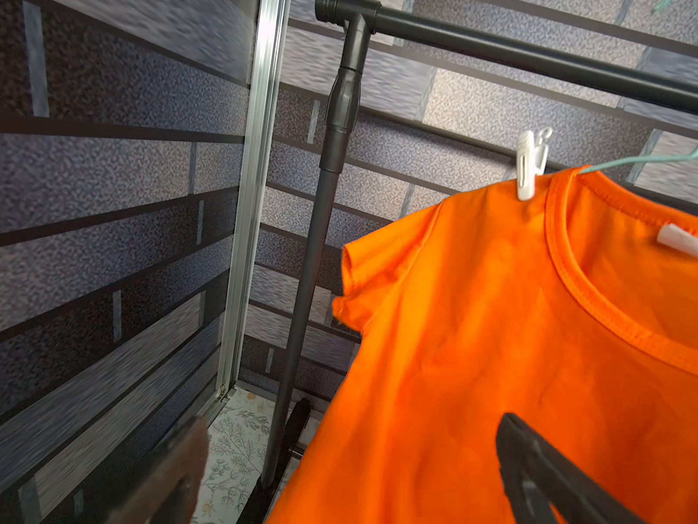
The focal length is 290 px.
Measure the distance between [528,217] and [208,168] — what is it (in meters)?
0.438

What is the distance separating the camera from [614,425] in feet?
0.693

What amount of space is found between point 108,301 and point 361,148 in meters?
0.433

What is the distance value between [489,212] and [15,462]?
1.749 feet

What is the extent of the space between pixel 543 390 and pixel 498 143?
1.313 feet

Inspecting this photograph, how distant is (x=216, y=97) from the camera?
0.429 meters

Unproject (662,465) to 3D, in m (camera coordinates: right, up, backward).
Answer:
(0.203, -0.123, -0.191)

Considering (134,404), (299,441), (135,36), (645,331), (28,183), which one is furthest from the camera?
(299,441)

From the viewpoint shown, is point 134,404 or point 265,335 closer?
point 134,404

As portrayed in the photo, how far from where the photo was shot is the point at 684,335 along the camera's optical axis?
199 millimetres

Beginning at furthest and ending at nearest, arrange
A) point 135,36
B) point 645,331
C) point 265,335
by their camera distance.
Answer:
point 265,335 → point 135,36 → point 645,331

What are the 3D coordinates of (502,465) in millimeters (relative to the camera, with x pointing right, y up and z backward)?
(48, -59, -92)

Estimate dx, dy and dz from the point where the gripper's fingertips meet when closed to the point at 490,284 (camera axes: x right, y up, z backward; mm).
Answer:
(127, 32, -168)

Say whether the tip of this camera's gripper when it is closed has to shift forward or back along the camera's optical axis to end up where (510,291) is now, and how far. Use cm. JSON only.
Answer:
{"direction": "forward", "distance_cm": 16.1}

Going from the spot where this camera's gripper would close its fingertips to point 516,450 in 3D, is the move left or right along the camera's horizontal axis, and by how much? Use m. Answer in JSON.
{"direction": "right", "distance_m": 0.048}

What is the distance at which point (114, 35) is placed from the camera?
0.888 ft

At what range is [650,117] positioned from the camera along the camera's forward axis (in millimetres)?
453

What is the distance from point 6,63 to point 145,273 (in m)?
0.242

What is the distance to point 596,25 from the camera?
1.412ft

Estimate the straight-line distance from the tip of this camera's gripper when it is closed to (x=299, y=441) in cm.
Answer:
62.9

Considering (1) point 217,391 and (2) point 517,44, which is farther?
(1) point 217,391

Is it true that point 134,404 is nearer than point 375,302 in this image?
No

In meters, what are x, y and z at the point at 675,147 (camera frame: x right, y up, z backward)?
(0.511, 0.168, -0.459)

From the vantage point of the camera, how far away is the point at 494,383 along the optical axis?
0.808 ft

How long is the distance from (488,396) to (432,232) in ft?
0.478

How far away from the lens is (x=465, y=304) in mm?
272

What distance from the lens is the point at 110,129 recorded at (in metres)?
0.294
